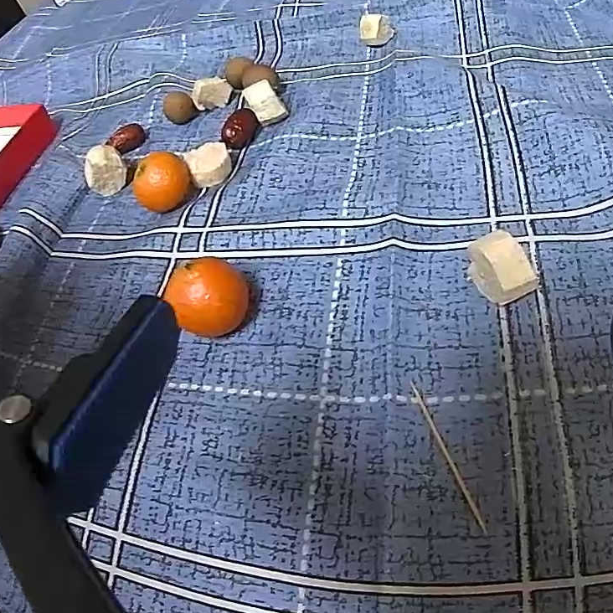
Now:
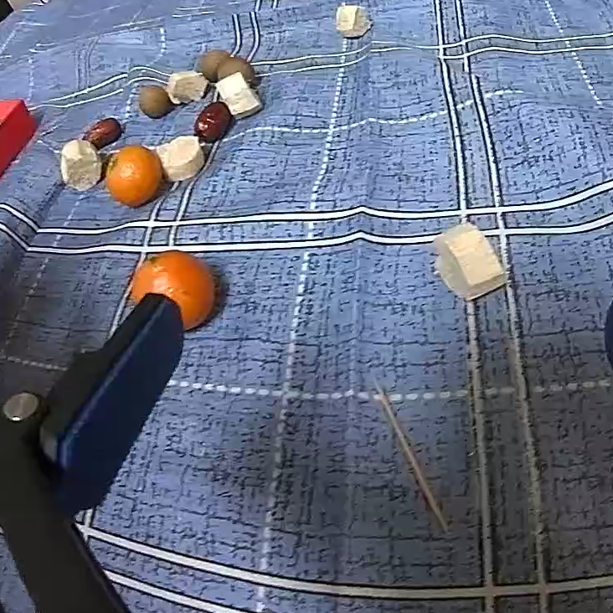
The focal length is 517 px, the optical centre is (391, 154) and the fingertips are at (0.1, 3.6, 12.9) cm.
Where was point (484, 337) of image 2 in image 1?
[517, 340]
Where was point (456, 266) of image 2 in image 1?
[490, 272]
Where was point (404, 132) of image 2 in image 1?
[431, 141]
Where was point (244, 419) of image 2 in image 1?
[281, 423]
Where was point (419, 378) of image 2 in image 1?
[453, 381]
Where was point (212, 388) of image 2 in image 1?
[247, 393]
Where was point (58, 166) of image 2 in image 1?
[82, 171]
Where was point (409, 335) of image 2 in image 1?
[443, 339]
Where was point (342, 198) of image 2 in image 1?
[373, 206]
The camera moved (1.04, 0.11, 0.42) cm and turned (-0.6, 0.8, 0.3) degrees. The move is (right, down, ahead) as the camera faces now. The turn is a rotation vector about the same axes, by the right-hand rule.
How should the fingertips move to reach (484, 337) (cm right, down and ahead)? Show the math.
In image 1: (517, 340)
Lens distortion: too large to triangulate
Estimated depth ≈ 16.6 cm
Right of the camera ≈ 3.2 cm
Down from the camera ≈ 6.2 cm
Offset = (right, down, depth) − fingertips = (3.2, 6.2, 16.6) − (0.1, 3.6, 12.9) = (3.1, 2.6, 3.7) cm
Is that point where the fingertips would close? no
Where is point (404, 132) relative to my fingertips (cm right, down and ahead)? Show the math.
In image 1: (431, 141)
Lens distortion: small
With the camera's turn undone = (431, 141) rotated by (0.6, -0.8, -0.3) degrees = (424, 135)
Parallax in x = 424 − 404 = 20 px
Pixels from centre = 424 − 391 = 33 px
Depth = (focal length × move right − pixels from centre × move ahead) ÷ parallax = (517 × 1.04 − 33 × 0.42) ÷ 20 = (537.68 − 13.86) ÷ 20 = 523.82 ÷ 20 = 26.2 cm
Right of the camera = (x − centre x) × depth ÷ focal length = (404 − 391) × 26.2 ÷ 517 = 0.7 cm
Down from the camera = (y − centre y) × depth ÷ focal length = (132 − 154) × 26.2 ÷ 517 = -1.1 cm
Offset = (right, down, depth) − fingertips = (0.7, -1.1, 26.2) − (0.1, 3.6, 12.9) = (0.6, -4.7, 13.3) cm
Is that point where the fingertips would close? no
